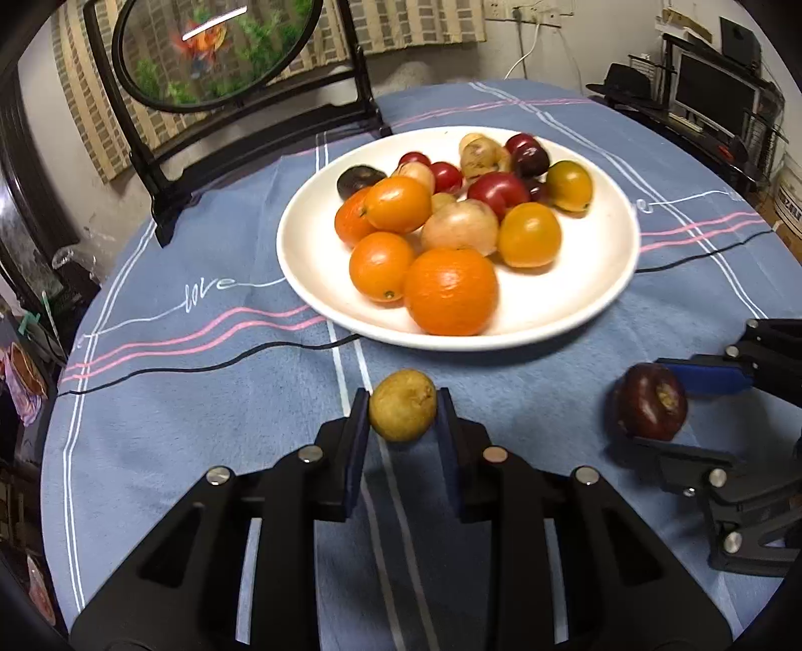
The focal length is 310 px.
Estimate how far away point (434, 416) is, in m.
0.111
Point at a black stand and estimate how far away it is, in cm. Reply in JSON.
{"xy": [361, 77], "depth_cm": 32.3}
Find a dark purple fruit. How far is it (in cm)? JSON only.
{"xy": [650, 403], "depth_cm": 9.1}
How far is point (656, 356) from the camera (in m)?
0.130
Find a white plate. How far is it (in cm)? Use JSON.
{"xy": [306, 270], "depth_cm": 18.2}
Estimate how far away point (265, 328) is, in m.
0.180
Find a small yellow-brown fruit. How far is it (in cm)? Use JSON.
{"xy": [402, 406], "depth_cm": 10.4}
